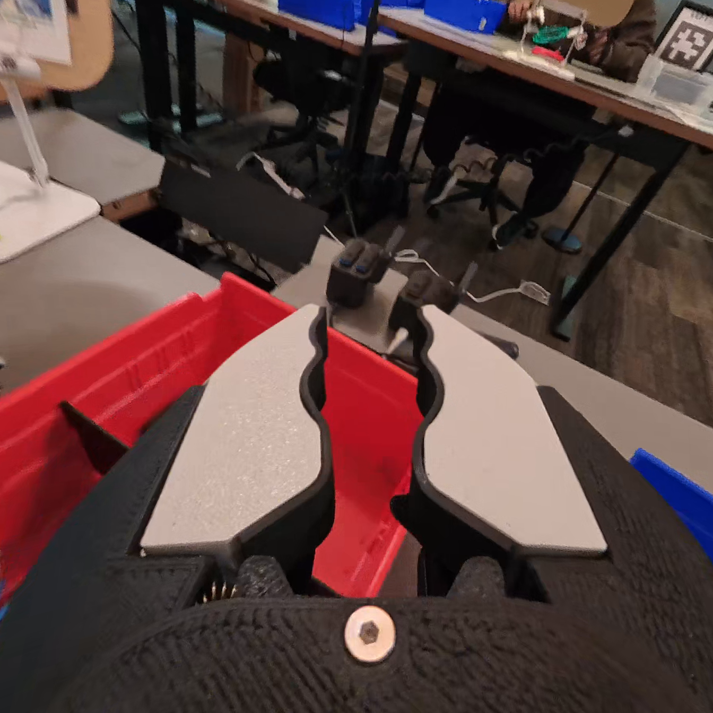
Operator: Which one is less deep in the scene, point (216, 42) or point (375, 493)?
Robot: Point (375, 493).
Operator: is point (0, 329) further away than 88 cm from cam
True or false?
Robot: False.
Operator: Depth estimate for point (590, 567), please. (Unit: cm)
Robot: About 6 cm.
Operator: how far behind point (301, 265), depth-wise, is point (462, 257) (cm)?
Robot: About 154 cm.
Operator: Range to point (575, 352) (cm)?
Robot: About 175 cm.
Operator: Measure how far point (216, 42) and point (0, 329) are from each other. (Unit: cm)
Robot: About 403 cm.
